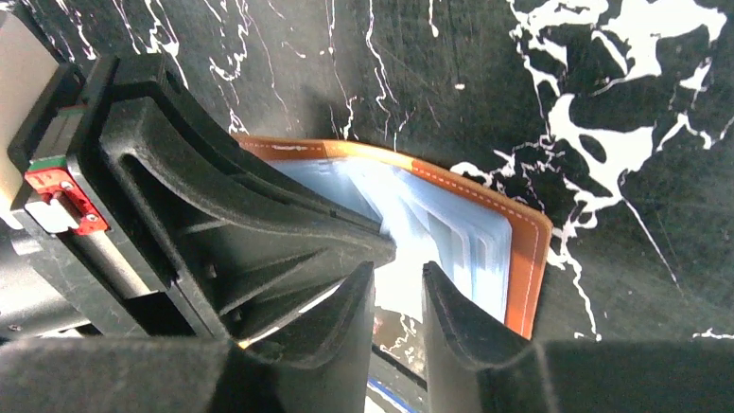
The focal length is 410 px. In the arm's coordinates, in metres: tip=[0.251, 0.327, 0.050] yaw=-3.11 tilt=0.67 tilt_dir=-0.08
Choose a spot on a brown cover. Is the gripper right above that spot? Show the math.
Brown cover: pixel (530, 224)
Spot straight below the gripper: (434, 228)
Error right in the picture ≈ 0.033 m
Error up in the picture ≈ 0.016 m
Picture right, in the arm's axes = (cos(yaw), sin(yaw)) = (cos(-3.11), sin(-3.11)) = (-1.000, -0.032)
Picture up, in the arm's axes = (-sin(yaw), cos(yaw)) = (0.032, -1.000)
Move = error right × picture right + error up × picture up = 0.033 × (-1.000, -0.032) + 0.016 × (0.032, -1.000) = (-0.032, -0.017) m
Goal = tip + move = (0.251, 0.327) + (-0.032, -0.017) = (0.219, 0.310) m
Length of the move = √((-0.032)² + (-0.017)²) = 0.036 m
Lined up (within 0.02 m)? 0.036 ≥ 0.02, so no
